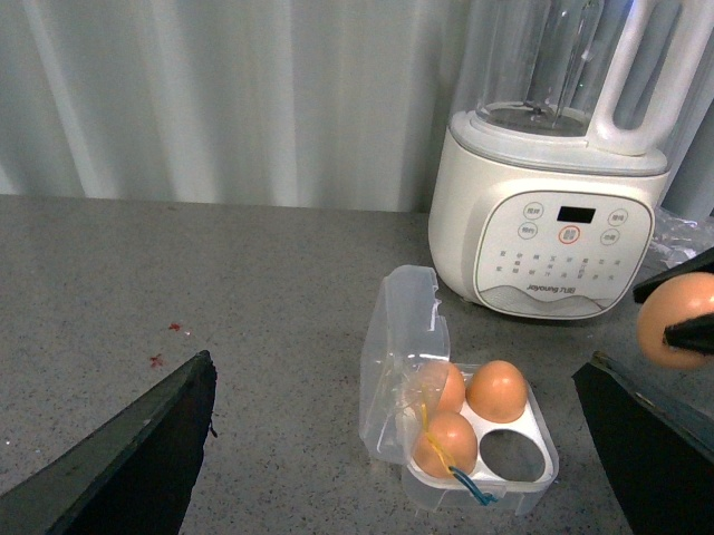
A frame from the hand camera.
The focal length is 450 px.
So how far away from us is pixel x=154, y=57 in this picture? 0.566 m
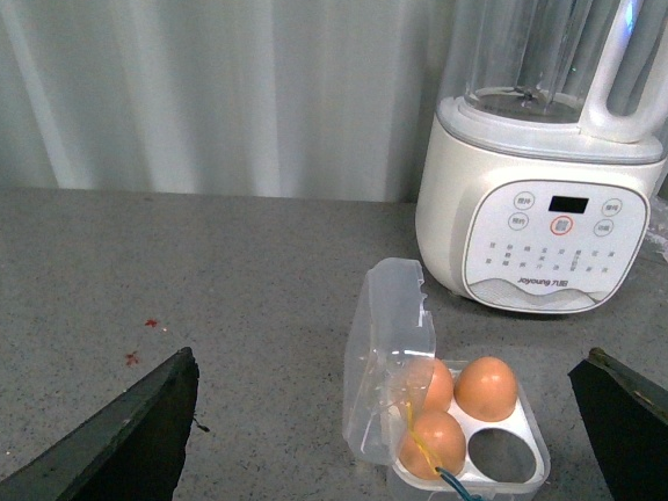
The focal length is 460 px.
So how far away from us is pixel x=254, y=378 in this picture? 0.378 m
